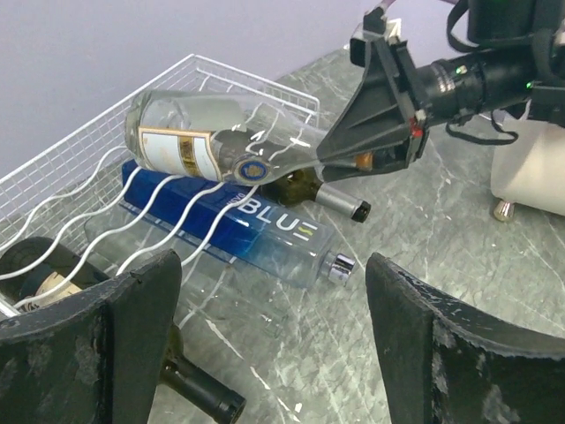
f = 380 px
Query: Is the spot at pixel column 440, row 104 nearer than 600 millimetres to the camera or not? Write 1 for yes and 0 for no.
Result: 1
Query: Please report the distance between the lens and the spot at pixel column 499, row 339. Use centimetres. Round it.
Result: 7 centimetres
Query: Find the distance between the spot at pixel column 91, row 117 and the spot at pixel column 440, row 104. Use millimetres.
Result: 462 millimetres
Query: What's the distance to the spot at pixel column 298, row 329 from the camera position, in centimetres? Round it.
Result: 43 centimetres
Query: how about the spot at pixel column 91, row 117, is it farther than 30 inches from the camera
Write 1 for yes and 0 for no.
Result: 0
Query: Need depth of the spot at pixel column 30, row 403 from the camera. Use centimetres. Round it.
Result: 6 centimetres
